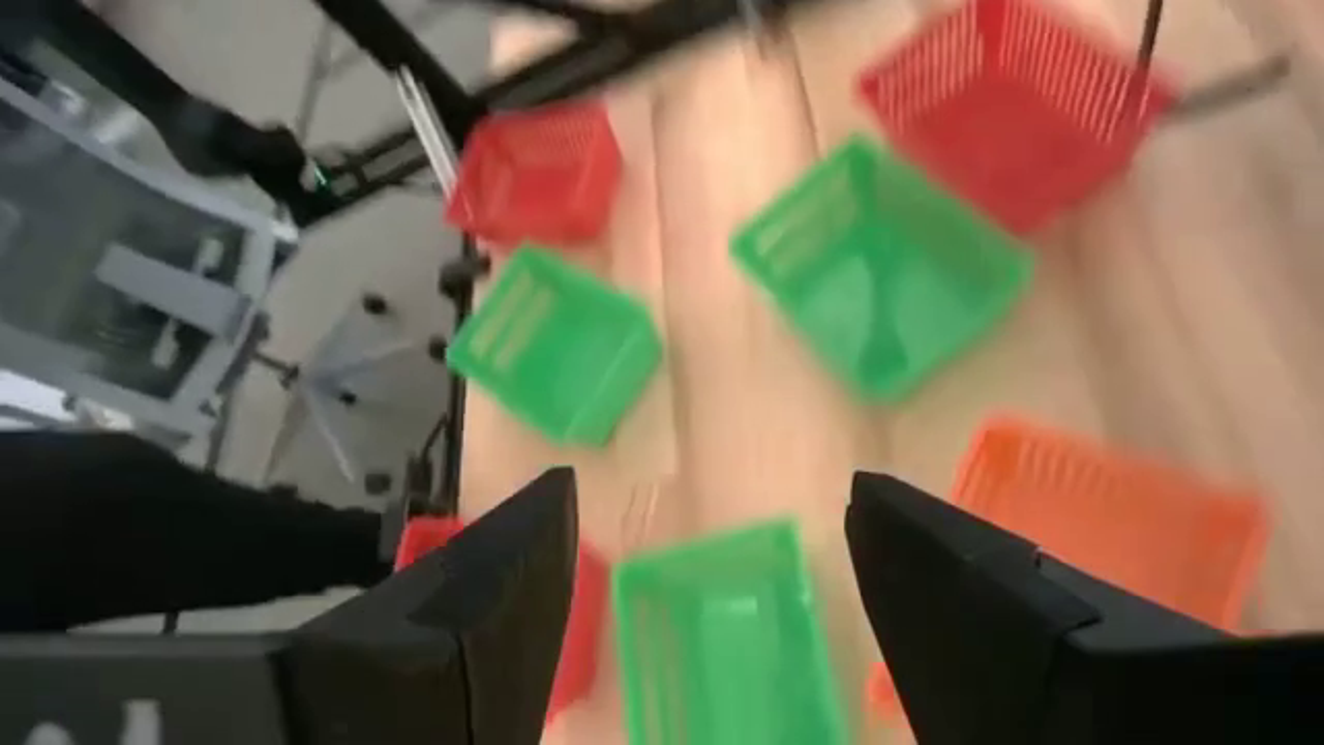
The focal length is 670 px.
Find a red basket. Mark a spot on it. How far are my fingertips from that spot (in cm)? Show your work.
Where the fingertips would meet: at (719, 492), depth ≈ 10.9 cm
Red basket: at (1014, 104), depth ≈ 45.3 cm
Forward = object depth - fingertip depth = 45.3 - 10.9 = 34.4 cm
Right of the fingertips ≈ 23.5 cm
Down from the fingertips ≈ -20.5 cm
Total distance = sqrt(forward^2 + right^2 + down^2) = sqrt(34.4^2 + 23.5^2 + (-20.5)^2) = 46.4 cm
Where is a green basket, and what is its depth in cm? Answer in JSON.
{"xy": [894, 276], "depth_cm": 44.5}
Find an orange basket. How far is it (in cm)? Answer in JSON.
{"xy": [1165, 534], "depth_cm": 32.2}
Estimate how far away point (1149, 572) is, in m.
0.321
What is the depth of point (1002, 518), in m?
0.358
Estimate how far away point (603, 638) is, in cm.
43.9
